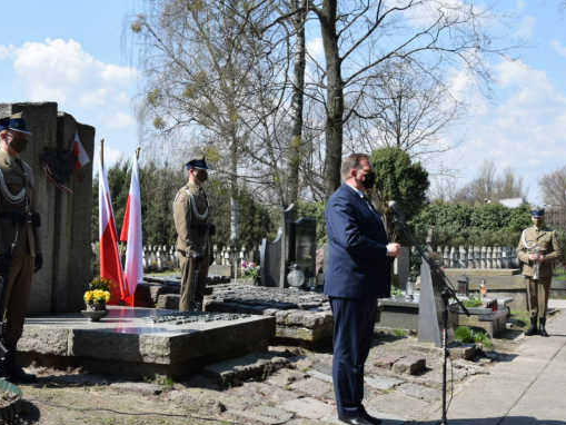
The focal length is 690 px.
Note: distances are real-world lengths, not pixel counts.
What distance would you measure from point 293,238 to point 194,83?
14.4 ft

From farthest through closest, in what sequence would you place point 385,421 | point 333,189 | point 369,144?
point 369,144, point 333,189, point 385,421

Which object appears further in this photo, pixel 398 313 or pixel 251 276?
pixel 251 276

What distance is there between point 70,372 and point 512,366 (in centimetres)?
503

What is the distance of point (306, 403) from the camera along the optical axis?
5679 millimetres

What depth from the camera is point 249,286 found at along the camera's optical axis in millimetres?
12814

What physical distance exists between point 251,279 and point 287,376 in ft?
38.6

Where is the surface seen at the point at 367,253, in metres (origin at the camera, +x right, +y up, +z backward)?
(0.60, -0.29, -4.95)

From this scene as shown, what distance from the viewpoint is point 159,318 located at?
694 cm

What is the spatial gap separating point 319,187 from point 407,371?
35.6 ft

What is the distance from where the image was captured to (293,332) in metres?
8.12

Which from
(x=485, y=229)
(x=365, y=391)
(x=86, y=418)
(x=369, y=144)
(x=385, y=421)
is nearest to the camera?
(x=86, y=418)

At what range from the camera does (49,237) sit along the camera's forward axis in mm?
7256

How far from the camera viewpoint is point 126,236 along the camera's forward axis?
897 centimetres

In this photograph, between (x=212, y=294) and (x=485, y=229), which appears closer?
(x=212, y=294)

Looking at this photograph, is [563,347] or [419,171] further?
[419,171]

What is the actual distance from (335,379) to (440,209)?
866 inches

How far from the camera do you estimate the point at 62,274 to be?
7433 millimetres

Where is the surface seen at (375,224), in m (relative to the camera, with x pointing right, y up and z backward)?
(0.69, -0.09, -5.17)

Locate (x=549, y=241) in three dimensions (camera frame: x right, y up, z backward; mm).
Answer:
(4193, -466, -11035)

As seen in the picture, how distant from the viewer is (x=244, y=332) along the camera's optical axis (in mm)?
6836

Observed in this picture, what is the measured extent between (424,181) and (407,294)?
7978mm

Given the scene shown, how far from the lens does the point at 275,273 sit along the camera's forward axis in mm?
13808
